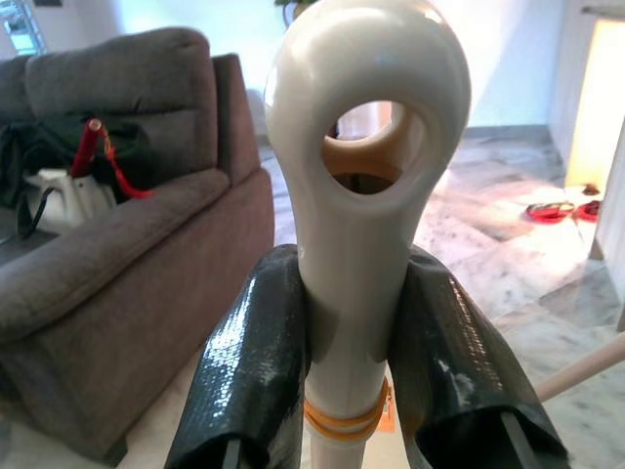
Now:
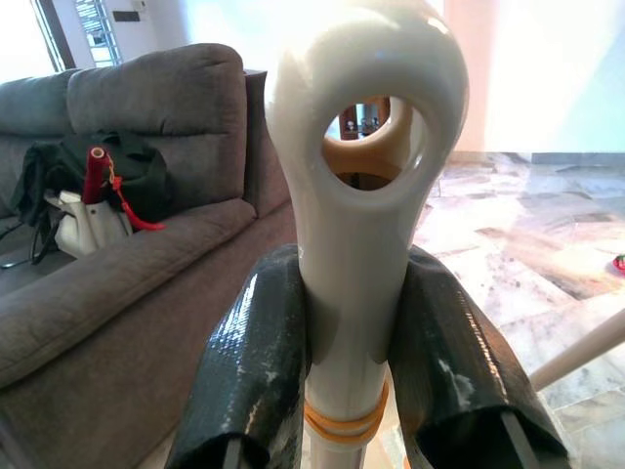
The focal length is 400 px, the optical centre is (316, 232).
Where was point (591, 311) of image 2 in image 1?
[511, 249]
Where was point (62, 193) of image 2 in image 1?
[43, 172]
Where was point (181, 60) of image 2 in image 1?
[153, 42]
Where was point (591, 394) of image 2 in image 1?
[513, 307]
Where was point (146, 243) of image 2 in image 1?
[141, 207]
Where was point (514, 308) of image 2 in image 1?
[452, 253]
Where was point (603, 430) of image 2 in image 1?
[522, 330]
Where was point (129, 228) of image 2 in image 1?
[113, 200]
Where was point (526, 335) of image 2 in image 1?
[463, 272]
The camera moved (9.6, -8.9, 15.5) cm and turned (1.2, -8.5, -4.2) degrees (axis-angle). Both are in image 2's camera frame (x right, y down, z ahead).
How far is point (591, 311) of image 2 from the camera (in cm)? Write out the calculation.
Match in image 1: (511, 249)
Lens distortion: small
Corrected for the turn = (511, 249) rotated by (-1.2, 8.5, 4.2) degrees = (589, 277)
Parallax in y = 277 - 311 = -34 px
Pixels from centre = 277 - 232 = 45 px
Depth = (focal length * move down - pixels from centre * move ahead) / parallax = (400 * (-8.9) - 45 * 15.5) / (-34) = (-3560 - 697.5) / (-34) = -4257.5 / (-34) = 125.2 cm
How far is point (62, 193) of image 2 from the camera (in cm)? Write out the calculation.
Match in image 1: (43, 172)
Lens distortion: small
Corrected for the turn = (43, 172) rotated by (-1.2, 8.5, 4.2) degrees = (127, 169)
Parallax in x = 127 - 62 = 65 px
Pixels from centre = 127 - 316 = -189 px
Depth = (focal length * move right - pixels from centre * move ahead) / parallax = (400 * 9.6 - (-189) * 15.5) / 65 = (3840 - (-2929.5)) / 65 = 6769.5 / 65 = 104.1 cm
